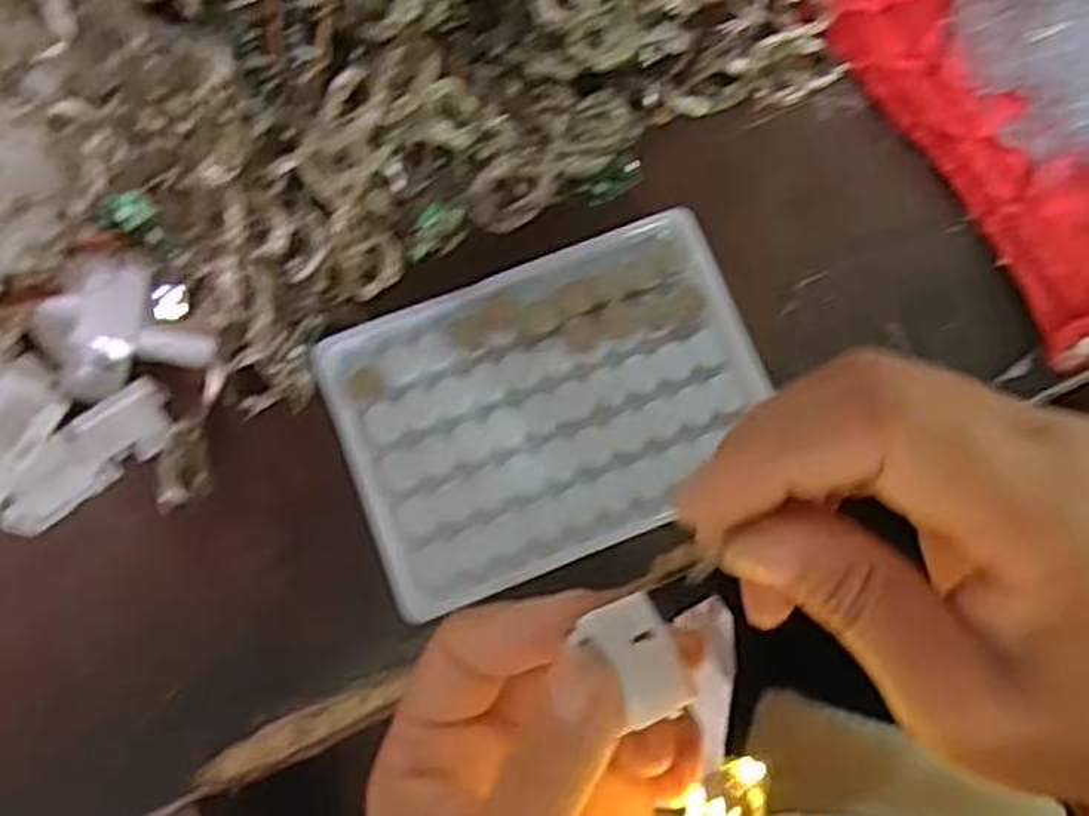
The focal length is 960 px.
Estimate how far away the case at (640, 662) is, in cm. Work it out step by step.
Endpoints: (604, 605), (675, 717)
True size ≈ 3.0 cm
Size in the image = √((675 − 604)² + (717 − 605)²) = 133 px
Distance from the camera = focal length × true size ÷ size in the image = 960 × 3.0 ÷ 133 = 21.7 cm
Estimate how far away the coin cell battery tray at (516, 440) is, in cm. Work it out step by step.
Endpoints: (354, 484), (749, 337)
True size ≈ 13.4 cm
Size in the image = √((749 − 354)² + (484 − 337)²) = 421 px
Distance from the camera = focal length × true size ÷ size in the image = 960 × 13.4 ÷ 421 = 30.6 cm
